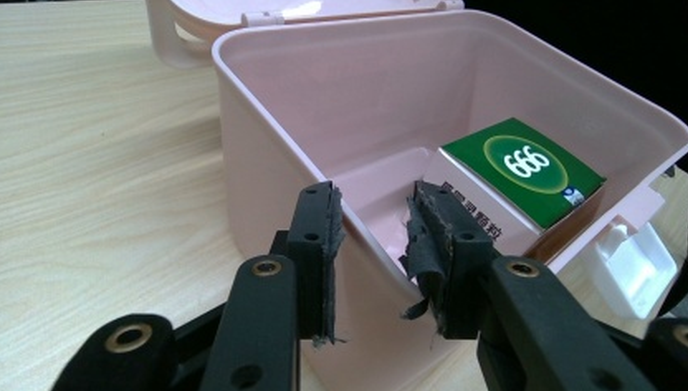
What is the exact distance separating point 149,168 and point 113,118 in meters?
0.067

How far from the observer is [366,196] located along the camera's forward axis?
28.4 cm

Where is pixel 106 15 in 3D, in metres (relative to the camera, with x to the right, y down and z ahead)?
(-0.267, -0.202, 0.400)

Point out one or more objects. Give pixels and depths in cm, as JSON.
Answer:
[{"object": "wall", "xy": [267, 144], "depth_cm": 12.3}, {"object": "latch", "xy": [635, 257], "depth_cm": 14.7}, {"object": "green packet", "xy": [530, 166], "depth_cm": 21.9}]

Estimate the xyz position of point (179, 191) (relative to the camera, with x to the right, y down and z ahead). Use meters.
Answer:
(-0.118, -0.003, 0.256)

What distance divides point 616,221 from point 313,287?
0.371ft

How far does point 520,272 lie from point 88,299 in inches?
8.61

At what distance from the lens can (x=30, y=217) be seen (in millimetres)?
220

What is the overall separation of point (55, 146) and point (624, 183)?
38.3 centimetres

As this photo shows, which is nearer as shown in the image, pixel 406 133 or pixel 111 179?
pixel 111 179

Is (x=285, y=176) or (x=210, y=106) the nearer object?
(x=285, y=176)

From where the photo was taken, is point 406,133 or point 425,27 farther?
point 406,133

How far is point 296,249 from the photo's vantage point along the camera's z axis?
7.3 cm

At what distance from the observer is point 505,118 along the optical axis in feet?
0.908

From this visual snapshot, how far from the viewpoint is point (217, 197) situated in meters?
0.260

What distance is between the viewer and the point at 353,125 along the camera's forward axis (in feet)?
0.857

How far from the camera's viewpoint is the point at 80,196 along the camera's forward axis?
237 mm

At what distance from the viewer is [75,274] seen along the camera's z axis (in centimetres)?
20.2
